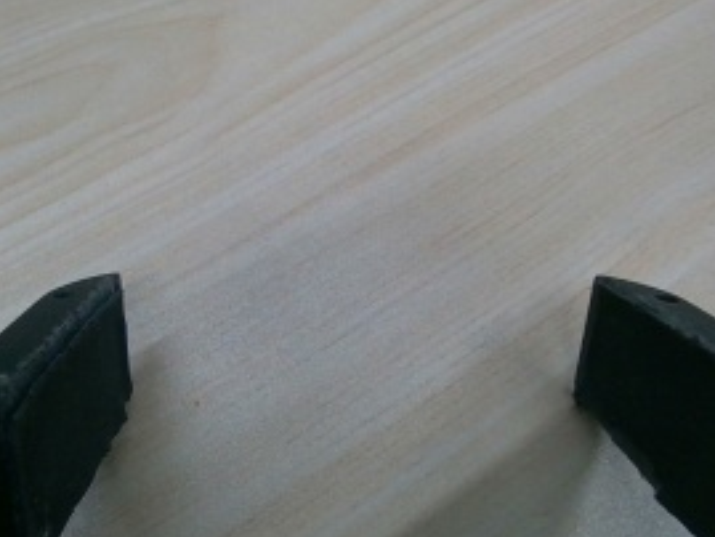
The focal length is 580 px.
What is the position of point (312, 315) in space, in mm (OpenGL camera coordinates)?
(-10, -10, -120)

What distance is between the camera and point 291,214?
132 mm

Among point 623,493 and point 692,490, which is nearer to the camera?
point 692,490

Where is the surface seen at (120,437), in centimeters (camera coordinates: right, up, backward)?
(-4.0, -2.8, -9.3)

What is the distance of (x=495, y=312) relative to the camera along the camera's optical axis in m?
0.123

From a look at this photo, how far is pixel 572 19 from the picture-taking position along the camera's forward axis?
0.170 metres

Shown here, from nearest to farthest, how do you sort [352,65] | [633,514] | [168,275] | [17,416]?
[17,416]
[633,514]
[168,275]
[352,65]

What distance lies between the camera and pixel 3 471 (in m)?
0.059

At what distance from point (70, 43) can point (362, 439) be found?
0.136 meters

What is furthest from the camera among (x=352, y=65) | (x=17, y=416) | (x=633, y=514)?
(x=352, y=65)

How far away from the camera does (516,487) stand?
106 millimetres

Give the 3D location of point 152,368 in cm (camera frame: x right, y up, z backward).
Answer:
(-3.8, -1.8, -10.4)

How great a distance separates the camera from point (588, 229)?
5.30 inches

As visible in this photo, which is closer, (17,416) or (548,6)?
(17,416)

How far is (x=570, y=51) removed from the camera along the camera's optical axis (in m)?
0.163

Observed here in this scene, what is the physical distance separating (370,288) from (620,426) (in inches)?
2.17

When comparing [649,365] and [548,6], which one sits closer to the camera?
[649,365]

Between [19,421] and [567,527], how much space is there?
90 mm

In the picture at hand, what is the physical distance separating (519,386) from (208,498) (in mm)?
62

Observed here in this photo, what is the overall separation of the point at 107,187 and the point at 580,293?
109 millimetres

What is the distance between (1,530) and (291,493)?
0.052 meters

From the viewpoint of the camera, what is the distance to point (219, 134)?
14.2 cm

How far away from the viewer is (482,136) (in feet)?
0.480
